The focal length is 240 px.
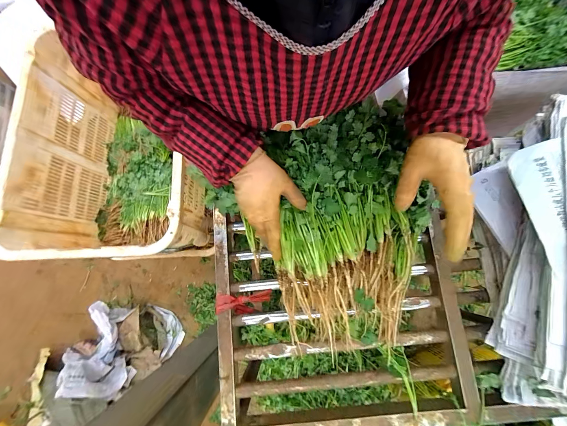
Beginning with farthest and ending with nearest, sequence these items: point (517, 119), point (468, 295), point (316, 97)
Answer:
point (517, 119) → point (468, 295) → point (316, 97)

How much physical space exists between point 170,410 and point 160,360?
3.172ft

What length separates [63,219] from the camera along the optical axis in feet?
2.61

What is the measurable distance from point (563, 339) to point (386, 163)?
0.32m

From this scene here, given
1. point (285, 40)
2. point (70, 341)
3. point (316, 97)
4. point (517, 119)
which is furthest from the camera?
point (70, 341)

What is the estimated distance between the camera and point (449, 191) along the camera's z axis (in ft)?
0.91

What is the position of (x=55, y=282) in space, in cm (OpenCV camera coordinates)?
(-132.1, 40.4, 141.0)

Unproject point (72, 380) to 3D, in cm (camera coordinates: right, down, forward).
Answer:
(-79.1, 62.9, 91.4)

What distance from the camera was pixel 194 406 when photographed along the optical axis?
434mm

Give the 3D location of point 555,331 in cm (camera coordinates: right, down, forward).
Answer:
(35.4, 15.5, 31.8)

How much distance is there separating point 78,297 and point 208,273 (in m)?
0.74

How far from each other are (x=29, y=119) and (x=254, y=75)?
0.90 metres

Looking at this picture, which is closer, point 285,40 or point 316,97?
point 285,40

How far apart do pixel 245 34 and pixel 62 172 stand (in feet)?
3.10

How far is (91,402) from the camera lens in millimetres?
1066

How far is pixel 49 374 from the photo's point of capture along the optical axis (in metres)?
1.12

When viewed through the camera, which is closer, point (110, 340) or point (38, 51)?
point (38, 51)

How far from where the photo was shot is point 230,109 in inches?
10.64

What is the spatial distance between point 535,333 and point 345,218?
30.6 cm

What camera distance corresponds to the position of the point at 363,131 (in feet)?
1.24

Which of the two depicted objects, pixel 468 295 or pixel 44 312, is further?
pixel 44 312

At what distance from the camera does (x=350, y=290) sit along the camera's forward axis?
39.7 centimetres

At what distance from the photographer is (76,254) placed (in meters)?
0.58
